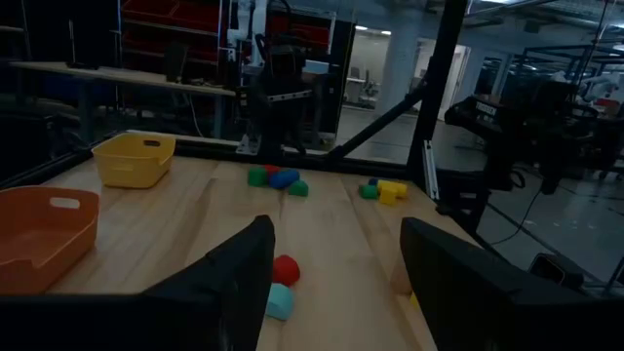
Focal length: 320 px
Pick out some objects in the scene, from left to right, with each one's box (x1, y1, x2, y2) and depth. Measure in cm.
- orange plastic basket: [0, 186, 99, 294], 38.0 cm
- yellow plastic basket: [92, 133, 176, 188], 51.4 cm
- green block: [248, 168, 268, 187], 61.9 cm
- light blue block: [265, 283, 293, 321], 31.6 cm
- blue block: [269, 170, 299, 189], 61.7 cm
- red ball: [272, 254, 300, 287], 36.4 cm
- green block: [289, 180, 309, 197], 60.2 cm
- green block: [359, 185, 378, 199], 65.9 cm
- yellow block: [377, 180, 408, 198], 67.0 cm
- yellow block: [379, 187, 398, 206], 64.7 cm
- wooden block: [394, 182, 408, 199], 67.2 cm

